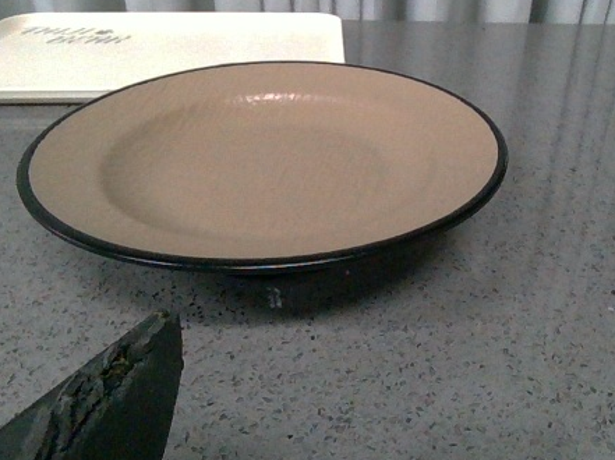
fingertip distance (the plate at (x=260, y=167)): 8in
